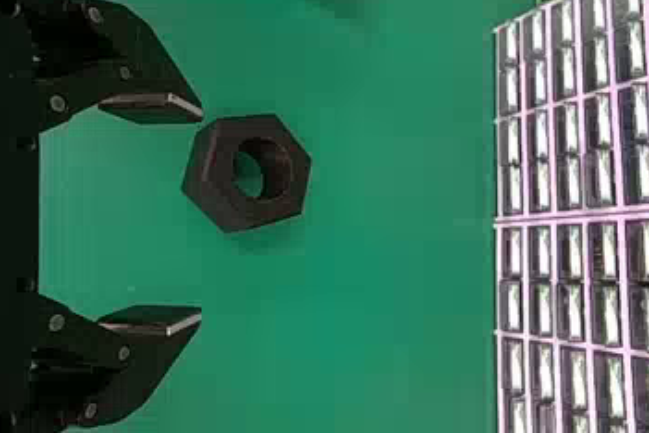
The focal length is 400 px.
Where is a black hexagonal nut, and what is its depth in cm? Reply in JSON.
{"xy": [256, 134], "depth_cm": 30.8}
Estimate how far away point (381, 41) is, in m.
0.488
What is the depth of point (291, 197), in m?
0.326
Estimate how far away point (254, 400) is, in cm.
34.6
